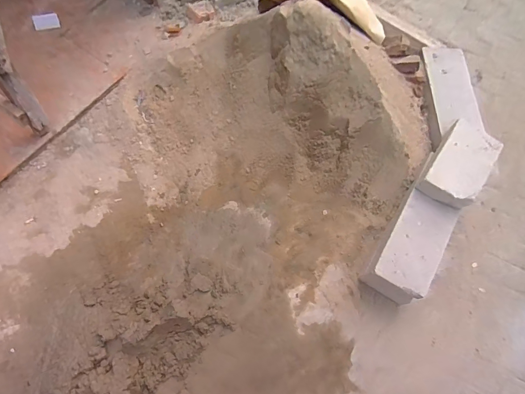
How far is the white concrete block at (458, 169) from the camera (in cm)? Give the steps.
Opposite edges: (480, 129), (438, 202)
True span ≈ 32.9 cm
Span in pixels = √((480 - 438)² + (202 - 129)²) = 84 px
Focal length ≈ 330 px
Distance from the camera = focal length · true span / span in pixels = 330 · 32.9 / 84 = 129.2 cm
